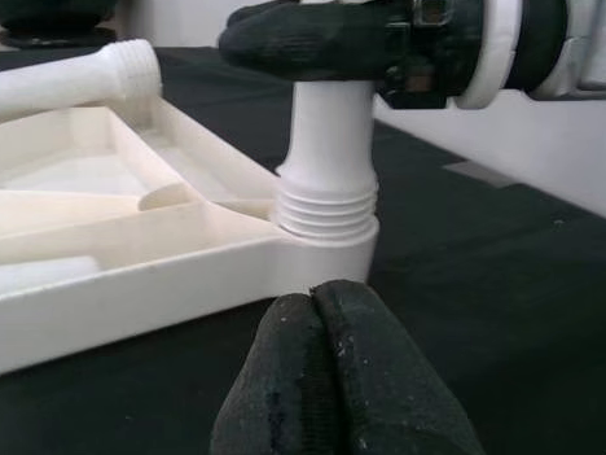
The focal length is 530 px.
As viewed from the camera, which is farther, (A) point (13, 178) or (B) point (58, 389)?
(A) point (13, 178)

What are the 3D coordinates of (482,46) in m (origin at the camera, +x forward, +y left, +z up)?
(0.217, -0.072, 0.073)

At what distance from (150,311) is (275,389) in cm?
19.1

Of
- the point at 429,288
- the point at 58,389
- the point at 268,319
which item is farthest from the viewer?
the point at 429,288

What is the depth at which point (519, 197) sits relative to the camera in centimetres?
44.6

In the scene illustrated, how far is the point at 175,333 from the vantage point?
25.3 centimetres

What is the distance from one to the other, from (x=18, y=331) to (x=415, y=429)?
20.4 centimetres

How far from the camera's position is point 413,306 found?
28.6 centimetres

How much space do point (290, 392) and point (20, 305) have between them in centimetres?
18.4

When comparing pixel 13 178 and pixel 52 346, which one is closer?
pixel 52 346

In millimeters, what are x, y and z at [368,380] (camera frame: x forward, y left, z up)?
(66, -8, -19)

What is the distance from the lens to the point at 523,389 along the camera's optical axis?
0.826 feet

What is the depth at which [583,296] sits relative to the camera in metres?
0.315

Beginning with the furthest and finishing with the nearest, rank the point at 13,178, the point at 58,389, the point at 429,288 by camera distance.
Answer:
the point at 13,178
the point at 429,288
the point at 58,389

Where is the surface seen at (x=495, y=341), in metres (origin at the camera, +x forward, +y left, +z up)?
(0.268, -0.098, -0.058)

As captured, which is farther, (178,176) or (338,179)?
(178,176)

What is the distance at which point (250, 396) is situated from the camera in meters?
0.067

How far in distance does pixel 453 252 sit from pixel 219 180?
17.6 cm

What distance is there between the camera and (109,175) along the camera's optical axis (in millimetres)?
406

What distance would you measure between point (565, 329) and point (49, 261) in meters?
0.268

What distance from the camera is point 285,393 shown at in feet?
0.213

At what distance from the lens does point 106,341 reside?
0.239 meters

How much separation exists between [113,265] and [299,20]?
149mm
